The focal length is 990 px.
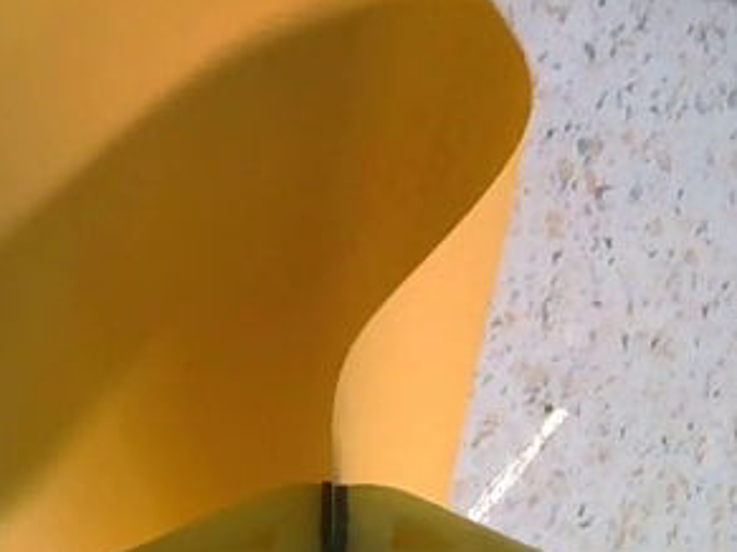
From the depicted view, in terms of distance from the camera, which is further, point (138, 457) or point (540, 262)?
point (540, 262)

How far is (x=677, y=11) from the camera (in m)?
0.179

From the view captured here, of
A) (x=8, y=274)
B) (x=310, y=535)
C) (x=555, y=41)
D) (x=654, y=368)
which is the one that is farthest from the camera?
(x=654, y=368)

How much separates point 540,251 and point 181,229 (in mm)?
67

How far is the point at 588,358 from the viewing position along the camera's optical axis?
0.176 m

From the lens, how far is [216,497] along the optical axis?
126 mm

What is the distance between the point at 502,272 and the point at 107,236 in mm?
68

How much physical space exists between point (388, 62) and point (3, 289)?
59mm

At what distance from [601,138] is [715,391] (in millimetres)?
64

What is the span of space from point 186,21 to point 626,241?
0.311ft

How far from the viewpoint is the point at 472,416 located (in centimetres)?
15.9

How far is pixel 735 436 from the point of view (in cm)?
21.0

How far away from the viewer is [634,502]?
7.48 inches

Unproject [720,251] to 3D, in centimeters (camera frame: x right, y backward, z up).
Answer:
(6.9, -19.7, 0.5)

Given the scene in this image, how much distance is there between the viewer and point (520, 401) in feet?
0.545

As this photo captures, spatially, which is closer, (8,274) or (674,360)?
(8,274)

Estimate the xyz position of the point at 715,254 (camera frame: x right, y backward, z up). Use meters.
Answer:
(0.068, -0.197, 0.005)

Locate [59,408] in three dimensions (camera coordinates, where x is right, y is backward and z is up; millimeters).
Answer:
(-35, -113, -15)

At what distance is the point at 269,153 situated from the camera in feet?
0.417

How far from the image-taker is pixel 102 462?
0.386 ft

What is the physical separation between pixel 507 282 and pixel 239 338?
2.03 inches

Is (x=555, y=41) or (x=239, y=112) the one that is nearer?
(x=239, y=112)

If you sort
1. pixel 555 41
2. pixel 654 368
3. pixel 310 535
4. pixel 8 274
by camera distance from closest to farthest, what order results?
pixel 310 535, pixel 8 274, pixel 555 41, pixel 654 368
